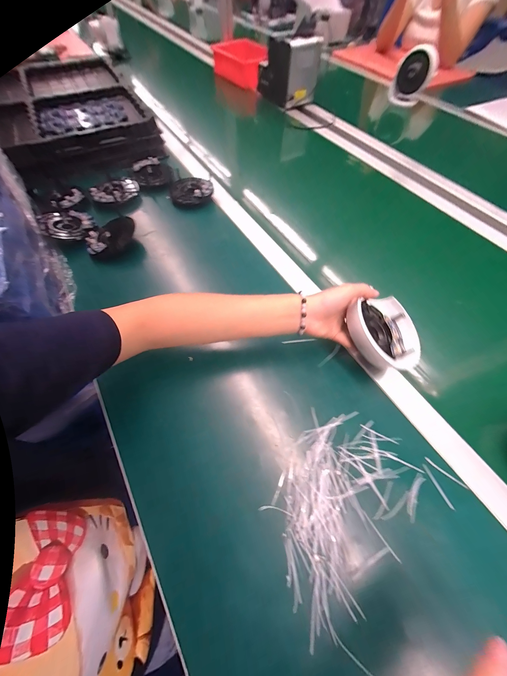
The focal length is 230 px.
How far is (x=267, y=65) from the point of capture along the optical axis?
84.3cm

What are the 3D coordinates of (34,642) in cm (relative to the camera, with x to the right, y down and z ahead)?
(-15.8, 22.0, 16.9)

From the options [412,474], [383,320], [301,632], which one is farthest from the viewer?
[383,320]

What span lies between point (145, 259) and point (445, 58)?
1827mm

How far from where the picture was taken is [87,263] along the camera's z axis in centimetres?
50.2

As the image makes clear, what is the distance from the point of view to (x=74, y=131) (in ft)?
1.821

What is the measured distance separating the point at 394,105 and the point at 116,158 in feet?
3.598

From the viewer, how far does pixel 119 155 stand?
57.3 cm

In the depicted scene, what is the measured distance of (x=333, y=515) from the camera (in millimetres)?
261

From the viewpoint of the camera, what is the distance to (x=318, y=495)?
272mm

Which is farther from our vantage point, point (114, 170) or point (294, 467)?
point (114, 170)

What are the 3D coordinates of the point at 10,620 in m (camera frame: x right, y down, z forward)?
(-0.171, 0.199, 0.164)

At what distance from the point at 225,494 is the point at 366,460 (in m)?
0.178

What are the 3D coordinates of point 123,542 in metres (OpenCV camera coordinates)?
(-0.149, 0.234, 0.267)

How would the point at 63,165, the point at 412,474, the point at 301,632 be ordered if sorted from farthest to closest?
the point at 63,165 → the point at 412,474 → the point at 301,632

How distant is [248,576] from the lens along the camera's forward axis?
24.0 centimetres

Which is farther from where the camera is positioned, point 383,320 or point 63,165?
point 63,165

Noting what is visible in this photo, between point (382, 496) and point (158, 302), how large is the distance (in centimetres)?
34.7

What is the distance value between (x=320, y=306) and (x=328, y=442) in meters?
0.175

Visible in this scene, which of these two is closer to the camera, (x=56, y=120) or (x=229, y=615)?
(x=229, y=615)

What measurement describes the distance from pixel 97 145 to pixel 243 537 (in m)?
0.807

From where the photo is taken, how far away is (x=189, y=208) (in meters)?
0.519

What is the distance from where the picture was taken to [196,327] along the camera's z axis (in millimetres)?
270
